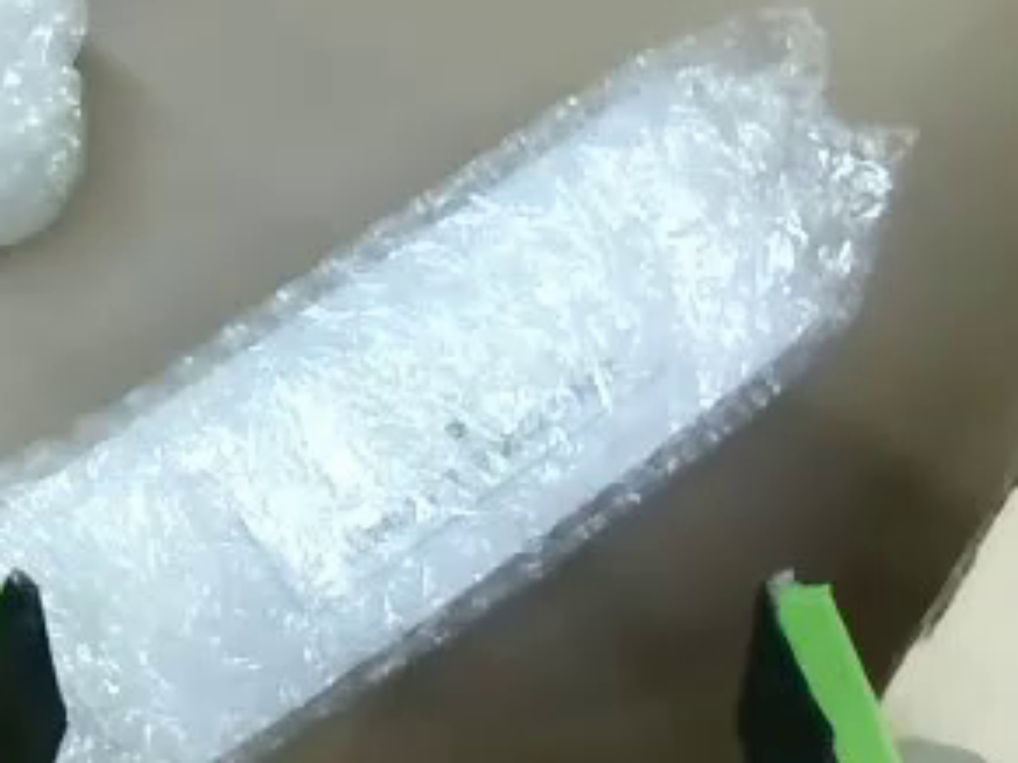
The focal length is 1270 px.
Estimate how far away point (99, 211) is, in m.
0.255
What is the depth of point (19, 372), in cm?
24.8
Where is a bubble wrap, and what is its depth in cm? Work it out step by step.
Pixel: (439, 411)
Edges: (304, 276), (499, 592)
Span in pixels = √((499 - 304)² + (592 - 276)²) = 371 px
Actual span ≈ 5.4 cm
Depth = focal length · actual span / span in pixels = 1270 · 5.4 / 371 = 18.5 cm
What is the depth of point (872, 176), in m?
0.185
